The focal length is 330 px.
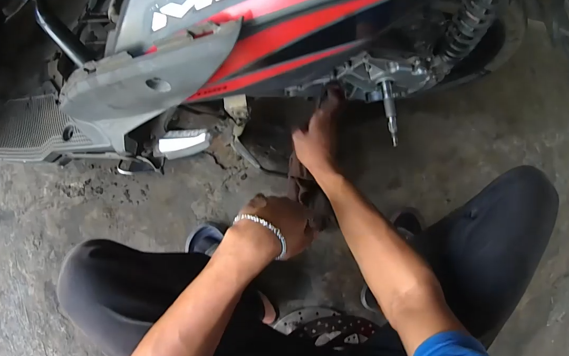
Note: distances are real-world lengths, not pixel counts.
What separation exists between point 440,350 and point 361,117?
65.0cm

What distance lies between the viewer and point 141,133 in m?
0.440

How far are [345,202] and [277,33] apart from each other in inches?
11.81

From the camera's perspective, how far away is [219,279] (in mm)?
304

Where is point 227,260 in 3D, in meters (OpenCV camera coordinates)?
(-0.055, 0.081, 0.310)

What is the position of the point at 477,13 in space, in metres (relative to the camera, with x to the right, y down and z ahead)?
(0.249, -0.203, 0.319)

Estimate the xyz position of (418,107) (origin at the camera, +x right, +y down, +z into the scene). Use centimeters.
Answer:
(36.4, -18.7, 80.8)

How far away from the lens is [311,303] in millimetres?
739

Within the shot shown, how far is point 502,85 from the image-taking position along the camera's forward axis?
852 mm

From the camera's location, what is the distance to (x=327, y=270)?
74.4cm

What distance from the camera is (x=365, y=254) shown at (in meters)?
0.405

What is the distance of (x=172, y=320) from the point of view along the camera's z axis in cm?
29.4

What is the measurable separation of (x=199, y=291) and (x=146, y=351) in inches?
3.59

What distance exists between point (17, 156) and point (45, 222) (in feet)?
0.965

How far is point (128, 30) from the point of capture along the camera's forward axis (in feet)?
0.670

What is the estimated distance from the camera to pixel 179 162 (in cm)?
74.3

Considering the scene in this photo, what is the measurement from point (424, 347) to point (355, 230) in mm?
195

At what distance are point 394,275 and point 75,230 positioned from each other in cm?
72.1
